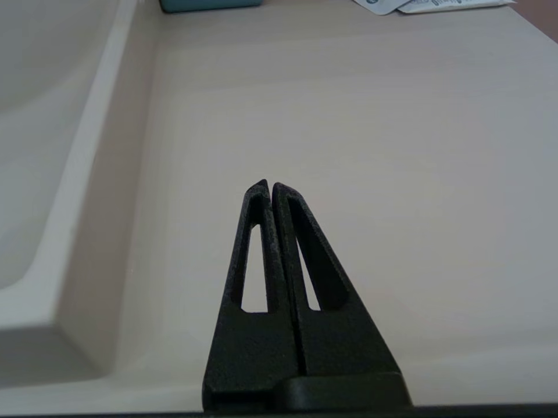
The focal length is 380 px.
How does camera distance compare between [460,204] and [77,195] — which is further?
[460,204]

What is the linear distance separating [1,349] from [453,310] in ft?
0.71

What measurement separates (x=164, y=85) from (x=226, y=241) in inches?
7.29

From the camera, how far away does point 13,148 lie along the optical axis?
13.24 inches

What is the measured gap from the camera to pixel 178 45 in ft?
1.25

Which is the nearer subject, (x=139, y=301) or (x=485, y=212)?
(x=139, y=301)

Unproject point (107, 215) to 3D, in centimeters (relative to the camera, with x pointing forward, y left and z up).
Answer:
(19.9, 9.5, -0.4)

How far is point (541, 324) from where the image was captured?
200 millimetres

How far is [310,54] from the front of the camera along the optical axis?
1.199ft

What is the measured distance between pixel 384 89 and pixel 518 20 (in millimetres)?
196

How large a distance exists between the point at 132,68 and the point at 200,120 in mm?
65

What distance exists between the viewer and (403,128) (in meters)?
0.30

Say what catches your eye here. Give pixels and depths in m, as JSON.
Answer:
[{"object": "smooth off-white flat counter", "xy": [396, 145], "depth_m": 0.285}]

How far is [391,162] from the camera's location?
0.27 metres

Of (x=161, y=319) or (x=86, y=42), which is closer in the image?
(x=161, y=319)

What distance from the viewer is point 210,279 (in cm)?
21.4

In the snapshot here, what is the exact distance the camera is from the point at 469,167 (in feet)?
0.89

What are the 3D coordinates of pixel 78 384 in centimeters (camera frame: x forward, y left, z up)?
(17.7, 10.0, -8.8)
